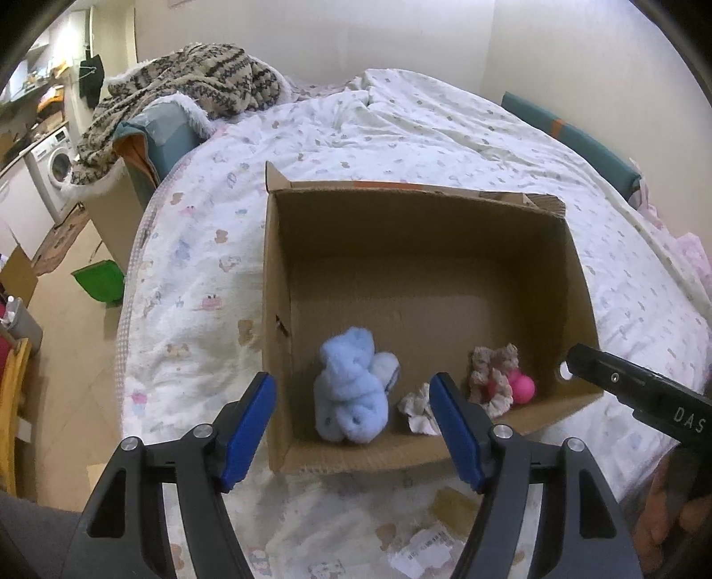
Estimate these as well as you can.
### Give the range difference of point (394, 70) relative to point (538, 460).
Point (394, 70) is more remote from the camera than point (538, 460) by 915 mm.

### For this image, determine the depth of point (288, 155).
Point (288, 155) lies at roughly 519 mm from the camera.

### Camera-to-point (269, 235) range?
Point (269, 235) lies at roughly 168 mm from the camera.

### Estimate the camera's range to point (336, 521).
Point (336, 521) appears at a camera distance of 169 mm.

### Which is more close to camera, point (475, 153) or point (394, 418)?
Checking point (475, 153) against point (394, 418), the one with less depth is point (394, 418).

### distance point (336, 521) and point (394, 418)
As the crow flies, point (336, 521) to point (394, 418) is 106 mm.

